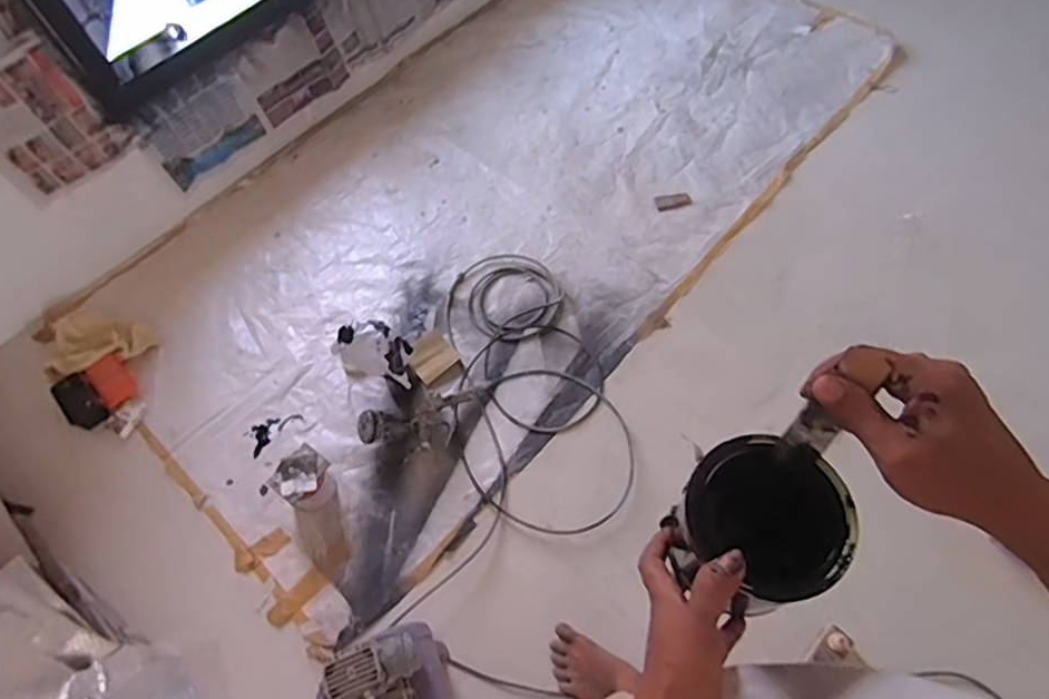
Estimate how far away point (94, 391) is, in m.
1.581
